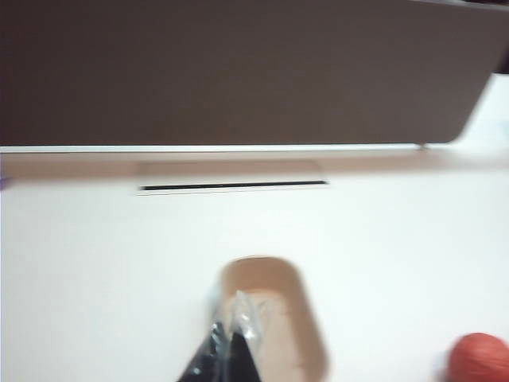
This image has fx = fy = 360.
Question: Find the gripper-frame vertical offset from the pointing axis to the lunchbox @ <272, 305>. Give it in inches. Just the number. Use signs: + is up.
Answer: -11.9

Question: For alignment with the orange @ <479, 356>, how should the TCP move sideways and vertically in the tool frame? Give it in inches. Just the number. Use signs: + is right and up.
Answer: (10.0, -11.1)

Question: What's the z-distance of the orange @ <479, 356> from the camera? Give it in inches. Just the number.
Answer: 16.1

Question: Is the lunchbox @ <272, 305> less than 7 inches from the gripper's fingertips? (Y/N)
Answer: N

